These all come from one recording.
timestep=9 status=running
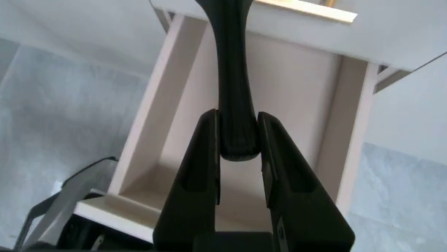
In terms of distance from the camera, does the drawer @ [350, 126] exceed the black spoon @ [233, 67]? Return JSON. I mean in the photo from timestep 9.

{"answer": true}

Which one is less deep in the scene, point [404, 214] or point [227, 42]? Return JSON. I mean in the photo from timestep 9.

{"answer": "point [227, 42]"}

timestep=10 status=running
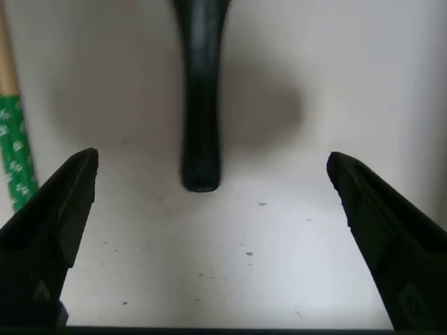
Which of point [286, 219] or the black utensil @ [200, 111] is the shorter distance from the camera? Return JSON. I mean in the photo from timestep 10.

{"answer": "black utensil @ [200, 111]"}

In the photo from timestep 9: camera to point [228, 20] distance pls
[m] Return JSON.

{"answer_m": 0.188}

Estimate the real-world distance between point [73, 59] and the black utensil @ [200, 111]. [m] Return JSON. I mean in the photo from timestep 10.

{"answer_m": 0.066}

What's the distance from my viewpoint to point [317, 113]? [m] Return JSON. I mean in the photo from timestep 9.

{"answer_m": 0.493}

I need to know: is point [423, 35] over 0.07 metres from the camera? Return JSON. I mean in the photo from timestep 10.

{"answer": true}

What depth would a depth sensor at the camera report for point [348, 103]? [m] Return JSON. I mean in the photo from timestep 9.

{"answer_m": 0.392}

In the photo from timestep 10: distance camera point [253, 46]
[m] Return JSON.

{"answer_m": 0.148}

